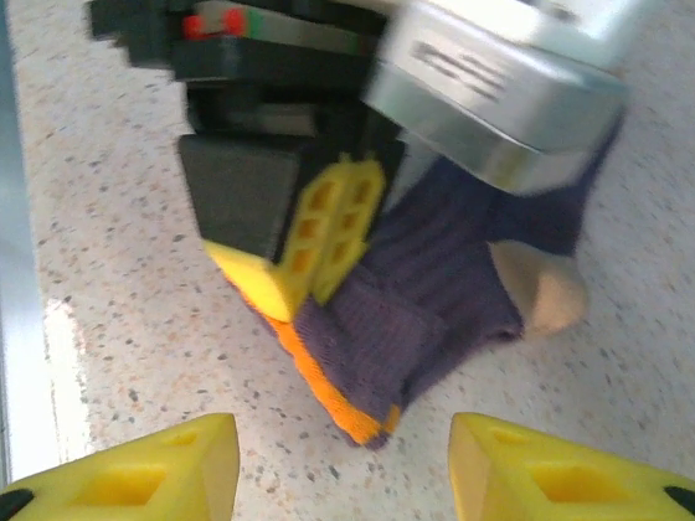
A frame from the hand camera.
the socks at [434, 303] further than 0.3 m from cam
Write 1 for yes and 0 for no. 0
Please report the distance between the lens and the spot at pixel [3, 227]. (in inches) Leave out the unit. 8.6
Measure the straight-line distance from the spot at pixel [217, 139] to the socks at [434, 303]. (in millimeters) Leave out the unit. 112
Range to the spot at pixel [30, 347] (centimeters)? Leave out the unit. 19.7
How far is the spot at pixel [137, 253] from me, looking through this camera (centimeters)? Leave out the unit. 22.1
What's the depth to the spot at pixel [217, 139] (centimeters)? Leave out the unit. 14.6
